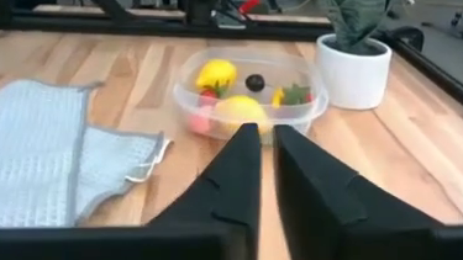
the container located at (x=284, y=69) L/R of the jaws	Right.
L/R of the yellow lemon located at (x=216, y=78) w.r.t. gripper	Left.
Euclidean distance to the white pot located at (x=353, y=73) from fingertips	40.9 centimetres.
fingertips to the dark berry along approach axis	38.5 centimetres.
end effector advance needed to reach the yellow lemon located at (x=216, y=78)	35.0 centimetres.
